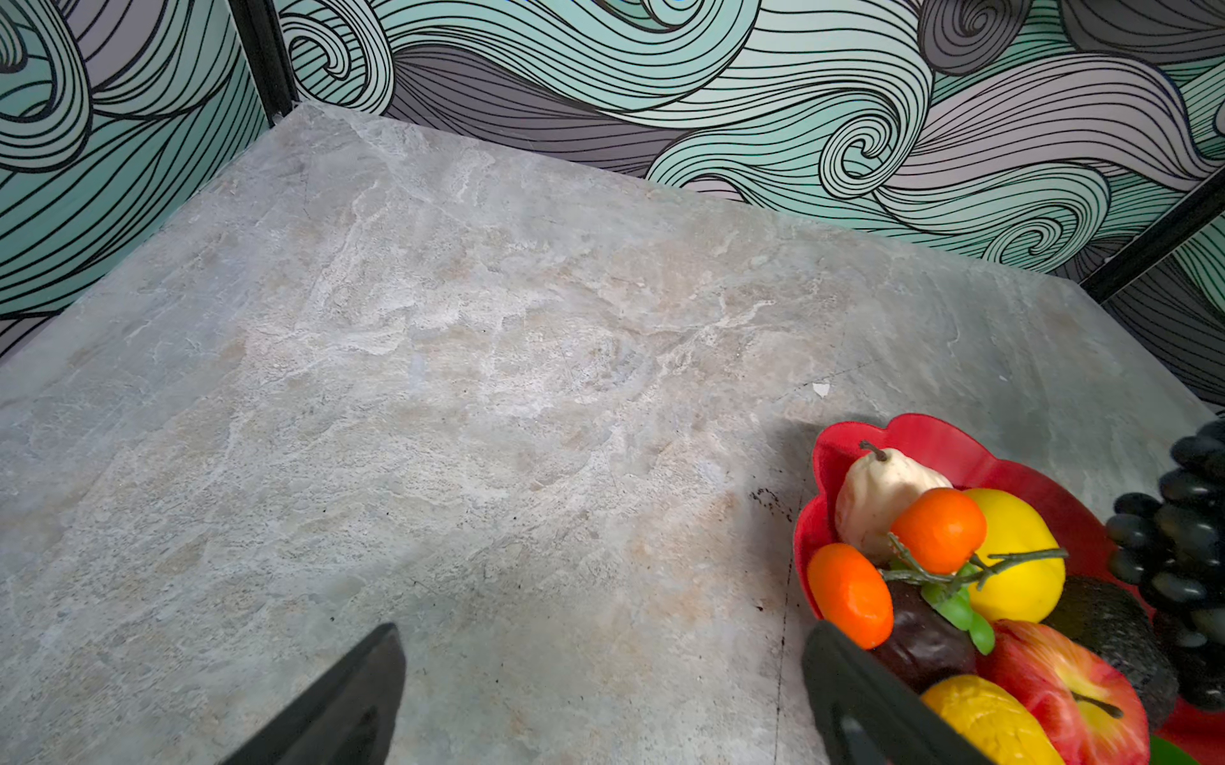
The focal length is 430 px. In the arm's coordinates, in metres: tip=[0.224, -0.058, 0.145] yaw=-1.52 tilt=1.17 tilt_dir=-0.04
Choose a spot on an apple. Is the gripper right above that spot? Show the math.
Apple: at (1074, 692)
Going straight down, the gripper lands at: (535, 714)
Offset right in the image ~ 0.237 m
Offset up in the image ~ 0.003 m
Image right, in the arm's axes = (cos(yaw), sin(yaw)) = (cos(-1.52), sin(-1.52)) = (0.051, -0.999)
Image up, in the arm's axes = (-sin(yaw), cos(yaw)) = (0.999, 0.051)
Move = offset right * image right + offset up * image up = 0.237 * (0.051, -0.999) + 0.003 * (0.999, 0.051) = (0.015, -0.237) m
Target = tip + move = (0.224, -0.058) + (0.015, -0.237) = (0.239, -0.295) m
Length of the move = sqrt(0.015**2 + (-0.237)**2) = 0.237 m
Lined up (within 0.02 m)? 0.237 >= 0.02, so no
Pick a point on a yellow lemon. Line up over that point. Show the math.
Yellow lemon: at (1018, 593)
Going straight down, the gripper lands at: (535, 714)
Offset right in the image ~ 0.264 m
Offset up in the image ~ 0.050 m
Image right, in the arm's axes = (cos(yaw), sin(yaw)) = (cos(-1.52), sin(-1.52)) = (0.051, -0.999)
Image up, in the arm's axes = (-sin(yaw), cos(yaw)) = (0.999, 0.051)
Move = offset right * image right + offset up * image up = 0.264 * (0.051, -0.999) + 0.050 * (0.999, 0.051) = (0.063, -0.261) m
Target = tip + move = (0.224, -0.058) + (0.063, -0.261) = (0.287, -0.319) m
Length of the move = sqrt(0.063**2 + (-0.261)**2) = 0.268 m
Lined up before the move (within 0.02 m)? 0.268 >= 0.02, so no
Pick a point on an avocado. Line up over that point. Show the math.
Avocado: at (1099, 614)
Going straight down, the gripper lands at: (535, 714)
Offset right in the image ~ 0.305 m
Offset up in the image ~ 0.040 m
Image right, in the arm's axes = (cos(yaw), sin(yaw)) = (cos(-1.52), sin(-1.52)) = (0.051, -0.999)
Image up, in the arm's axes = (-sin(yaw), cos(yaw)) = (0.999, 0.051)
Move = offset right * image right + offset up * image up = 0.305 * (0.051, -0.999) + 0.040 * (0.999, 0.051) = (0.056, -0.303) m
Target = tip + move = (0.224, -0.058) + (0.056, -0.303) = (0.280, -0.361) m
Length of the move = sqrt(0.056**2 + (-0.303)**2) = 0.308 m
Lined up before the move (within 0.02 m)? 0.308 >= 0.02, so no
